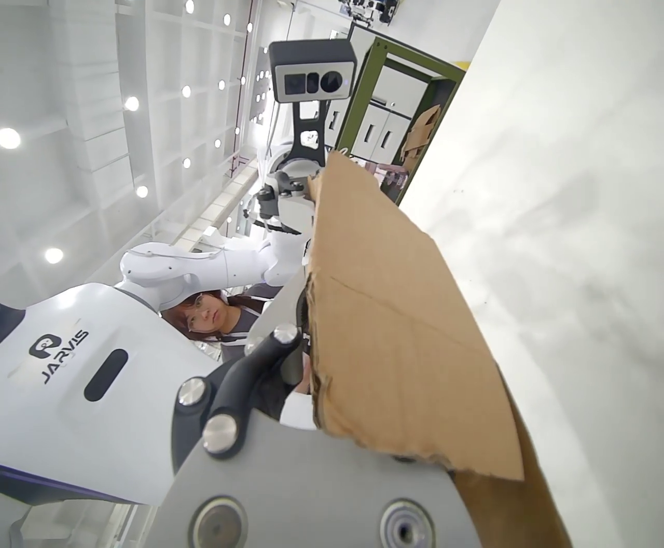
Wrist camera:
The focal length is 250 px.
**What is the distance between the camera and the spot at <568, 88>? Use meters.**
0.24 metres

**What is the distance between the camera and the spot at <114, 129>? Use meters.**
3.93 metres

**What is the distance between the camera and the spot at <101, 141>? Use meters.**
3.79 metres

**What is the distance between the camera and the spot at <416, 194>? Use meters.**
0.56 metres

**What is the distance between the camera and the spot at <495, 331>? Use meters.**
0.27 metres

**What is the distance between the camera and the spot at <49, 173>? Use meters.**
3.35 metres

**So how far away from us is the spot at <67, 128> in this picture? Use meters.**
3.40 metres

